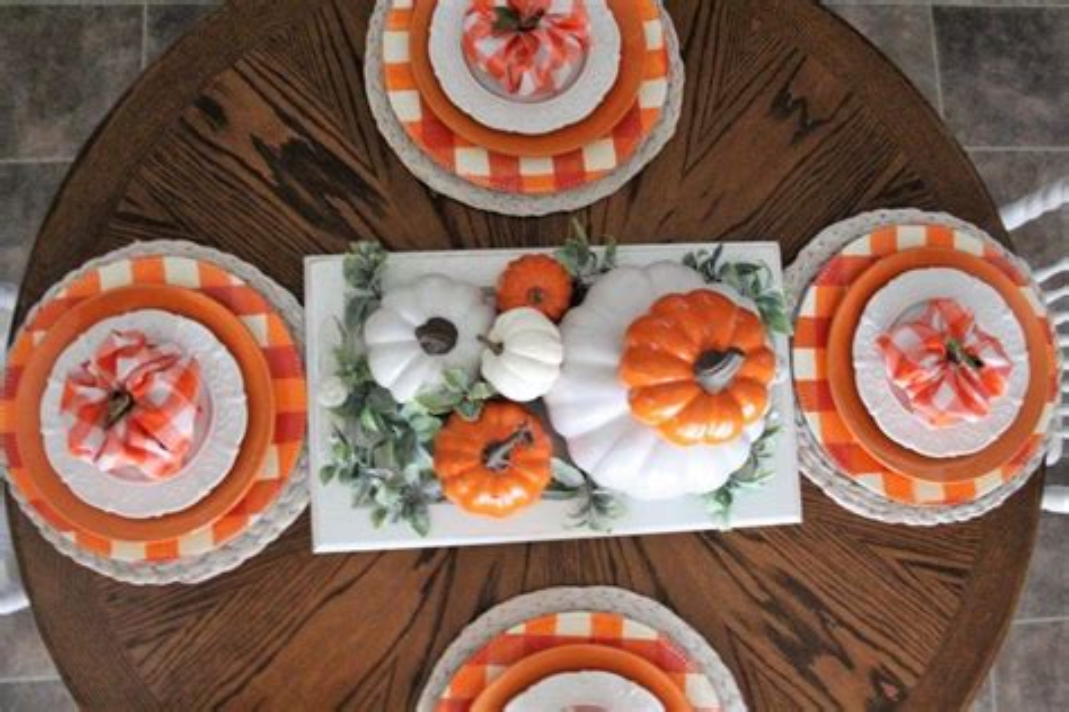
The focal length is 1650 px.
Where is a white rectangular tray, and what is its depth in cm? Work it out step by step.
Pixel: (544, 514)
Edge pixels: (310, 402), (792, 451)
Size in pixels = sqrt((792 - 310)**2 + (451 - 402)**2) = 484 px
Physical size ~ 51.7 cm
Depth = focal length * physical size / size in pixels = 1650 * 51.7 / 484 = 176.2 cm
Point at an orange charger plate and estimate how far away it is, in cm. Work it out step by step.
Pixel: (249, 442)
Edge pixels: (39, 487), (253, 339)
Size in pixels = sqrt((253 - 39)**2 + (487 - 339)**2) = 260 px
Physical size ~ 27.6 cm
Depth = focal length * physical size / size in pixels = 1650 * 27.6 / 260 = 175.2 cm
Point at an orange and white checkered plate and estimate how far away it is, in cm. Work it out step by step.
Pixel: (817, 366)
Edge pixels: (864, 235), (921, 503)
Size in pixels = sqrt((921 - 864)**2 + (503 - 235)**2) = 274 px
Physical size ~ 30.4 cm
Depth = focal length * physical size / size in pixels = 1650 * 30.4 / 274 = 183.1 cm
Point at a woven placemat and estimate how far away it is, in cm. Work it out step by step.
Pixel: (808, 438)
Edge pixels: (862, 215), (910, 523)
Size in pixels = sqrt((910 - 862)**2 + (523 - 215)**2) = 312 px
Physical size ~ 34.4 cm
Depth = focal length * physical size / size in pixels = 1650 * 34.4 / 312 = 181.9 cm
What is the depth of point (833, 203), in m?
1.881
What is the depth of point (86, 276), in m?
1.770
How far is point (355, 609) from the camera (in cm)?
176.3
